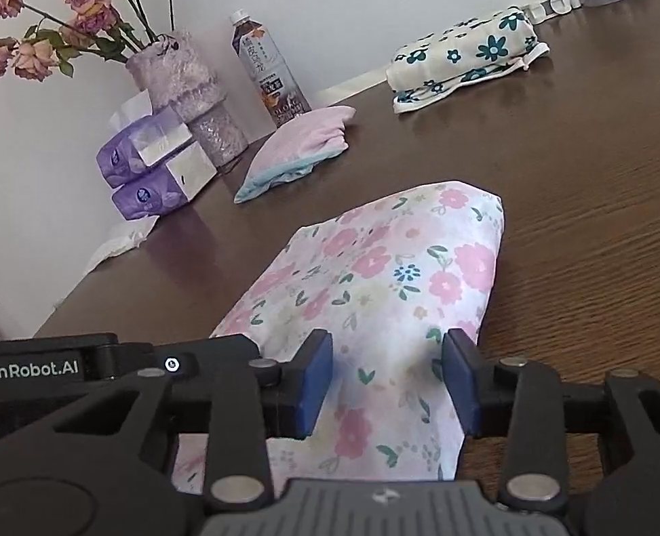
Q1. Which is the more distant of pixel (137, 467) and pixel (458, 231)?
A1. pixel (458, 231)

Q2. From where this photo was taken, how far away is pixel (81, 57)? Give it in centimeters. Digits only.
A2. 89.5

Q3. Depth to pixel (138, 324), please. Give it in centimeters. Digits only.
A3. 43.0

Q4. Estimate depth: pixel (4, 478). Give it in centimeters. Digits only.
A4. 5.4

